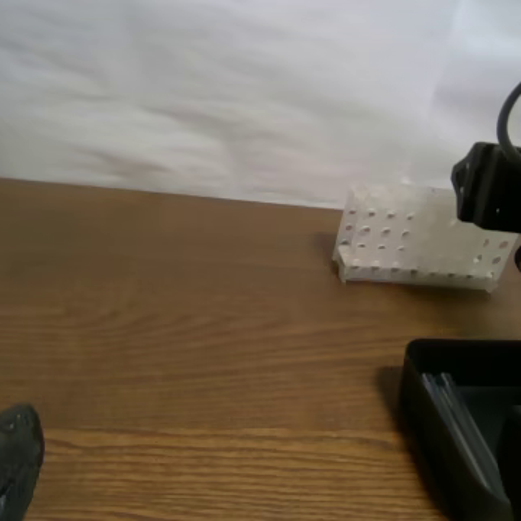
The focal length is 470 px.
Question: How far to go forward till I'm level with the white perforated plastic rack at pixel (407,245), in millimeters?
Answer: Around 385 mm to go.

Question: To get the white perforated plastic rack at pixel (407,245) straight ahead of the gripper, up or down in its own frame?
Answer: Go down.

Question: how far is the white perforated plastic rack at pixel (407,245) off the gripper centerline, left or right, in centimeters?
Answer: It comes to 12.3 cm right.

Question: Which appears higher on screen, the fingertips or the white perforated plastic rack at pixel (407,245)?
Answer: In the image, the white perforated plastic rack at pixel (407,245) appears higher than the fingertips.

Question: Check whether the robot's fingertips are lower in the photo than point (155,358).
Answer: Yes.

